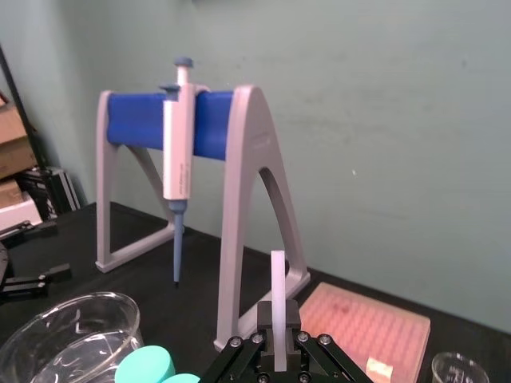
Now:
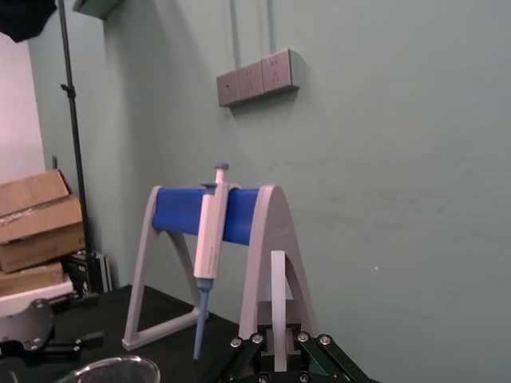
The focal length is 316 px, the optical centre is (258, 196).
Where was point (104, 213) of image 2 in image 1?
[53, 124]
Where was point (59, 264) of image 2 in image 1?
[14, 183]
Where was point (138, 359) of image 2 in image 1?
[112, 295]
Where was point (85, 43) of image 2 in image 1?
out of view
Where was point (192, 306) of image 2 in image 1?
[165, 221]
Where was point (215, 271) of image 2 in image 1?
[187, 191]
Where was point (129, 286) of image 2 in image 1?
[94, 206]
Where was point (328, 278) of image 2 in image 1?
[304, 183]
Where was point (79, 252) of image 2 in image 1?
[34, 168]
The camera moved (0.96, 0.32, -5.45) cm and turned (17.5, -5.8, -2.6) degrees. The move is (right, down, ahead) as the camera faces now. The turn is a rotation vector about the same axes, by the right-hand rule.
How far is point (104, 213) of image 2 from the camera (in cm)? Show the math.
Same point in image 1: (53, 124)
Lens distortion: small
Corrected for the turn = (53, 124) rotated by (-17.5, 5.8, 2.6) degrees = (101, 215)
Disparity in x = 101 - 104 = -3 px, too small to triangulate
Estimated depth ≈ 163.9 cm
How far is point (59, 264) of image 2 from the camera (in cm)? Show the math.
Same point in image 1: (14, 183)
Lens distortion: small
Corrected for the turn = (14, 183) rotated by (-17.5, 5.8, 2.6) degrees = (54, 269)
Disparity in x = 54 - 59 = -5 px, too small to triangulate
Estimated depth ≈ 160.6 cm
